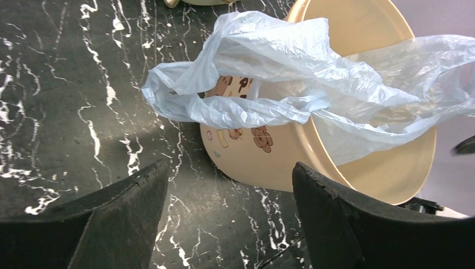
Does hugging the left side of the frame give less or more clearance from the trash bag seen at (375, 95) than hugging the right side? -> more
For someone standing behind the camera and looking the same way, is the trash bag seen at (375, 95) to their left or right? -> right
